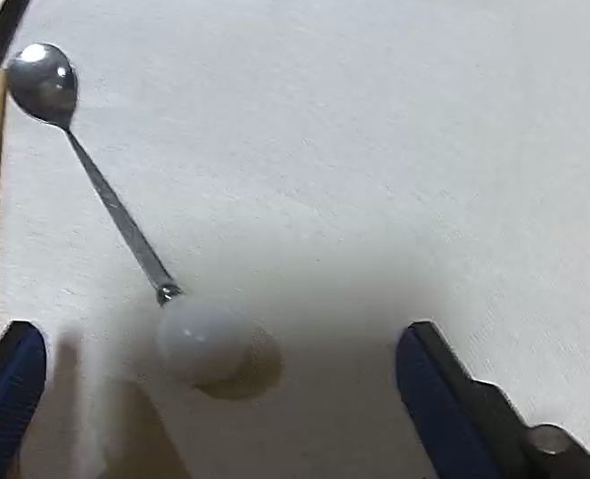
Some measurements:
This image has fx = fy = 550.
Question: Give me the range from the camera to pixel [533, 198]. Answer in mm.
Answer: 165 millimeters

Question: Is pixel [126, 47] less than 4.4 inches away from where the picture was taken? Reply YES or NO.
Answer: NO

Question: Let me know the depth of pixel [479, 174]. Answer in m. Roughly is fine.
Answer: 0.17 meters

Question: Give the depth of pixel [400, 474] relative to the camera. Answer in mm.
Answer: 126 millimeters

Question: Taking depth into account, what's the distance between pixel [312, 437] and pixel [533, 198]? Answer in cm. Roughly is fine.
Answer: 10 centimeters

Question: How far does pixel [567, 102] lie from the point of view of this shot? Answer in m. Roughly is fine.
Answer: 0.19 meters

